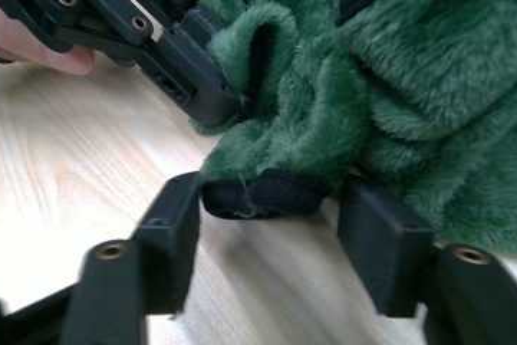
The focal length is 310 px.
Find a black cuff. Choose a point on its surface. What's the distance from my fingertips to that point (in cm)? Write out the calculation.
Where the fingertips would meet: pixel (264, 190), depth ≈ 11.2 cm
Black cuff: pixel (262, 196), depth ≈ 10.0 cm
Forward = object depth - fingertip depth = 10.0 - 11.2 = -1.2 cm
Right of the fingertips ≈ -0.2 cm
Down from the fingertips ≈ 0.1 cm
Total distance = √(forward² + right² + down²) = √((-1.2)² + (-0.2)² + 0.1²) = 1.2 cm
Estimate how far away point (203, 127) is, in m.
0.141
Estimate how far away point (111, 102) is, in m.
0.171
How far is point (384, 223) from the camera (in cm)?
7.1
